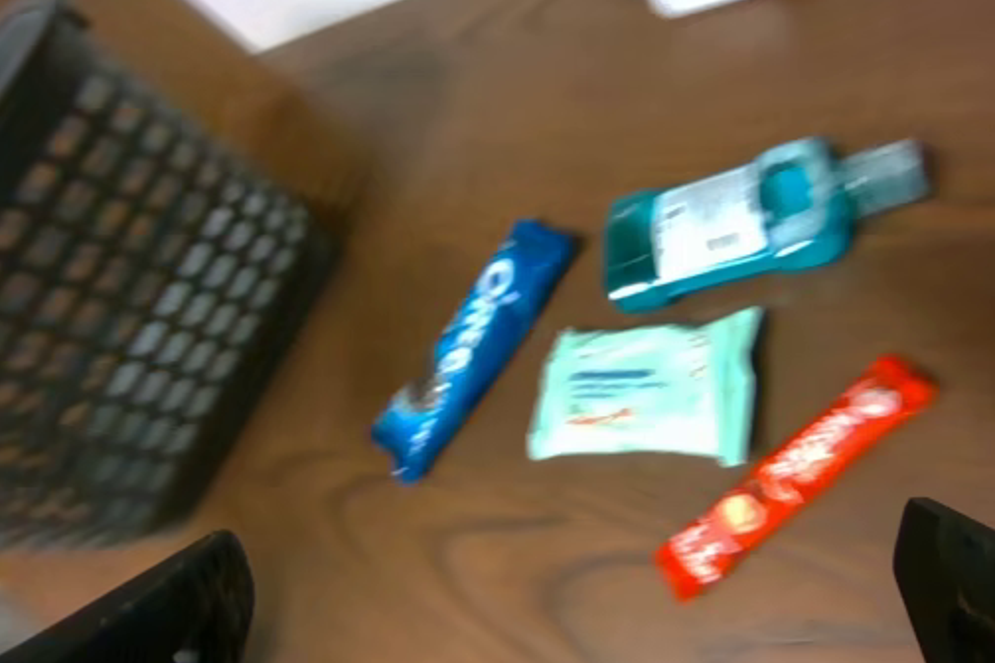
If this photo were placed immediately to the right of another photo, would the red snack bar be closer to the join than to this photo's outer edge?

no

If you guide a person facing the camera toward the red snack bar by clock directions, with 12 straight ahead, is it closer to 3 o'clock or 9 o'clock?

9 o'clock

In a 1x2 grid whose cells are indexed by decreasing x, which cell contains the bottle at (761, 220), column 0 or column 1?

column 0

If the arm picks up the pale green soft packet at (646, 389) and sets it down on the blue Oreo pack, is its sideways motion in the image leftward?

yes

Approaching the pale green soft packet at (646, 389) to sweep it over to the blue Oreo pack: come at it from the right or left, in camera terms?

right

